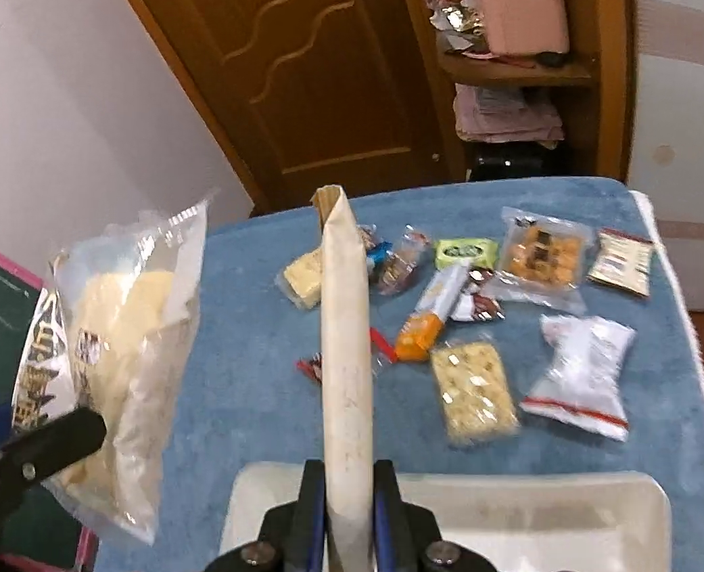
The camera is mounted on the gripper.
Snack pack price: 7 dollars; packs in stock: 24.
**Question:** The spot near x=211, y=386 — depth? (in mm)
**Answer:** ~463 millimeters

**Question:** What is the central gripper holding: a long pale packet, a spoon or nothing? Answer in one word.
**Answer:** Packet

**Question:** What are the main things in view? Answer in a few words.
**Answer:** Packaged snacks, blue cloth, white tray, wooden door, shelves, gripper

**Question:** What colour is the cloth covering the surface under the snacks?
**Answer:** The cloth is blue.

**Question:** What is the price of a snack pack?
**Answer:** The snack pack costs 7 dollars.

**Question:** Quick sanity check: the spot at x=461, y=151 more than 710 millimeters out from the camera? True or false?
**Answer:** true

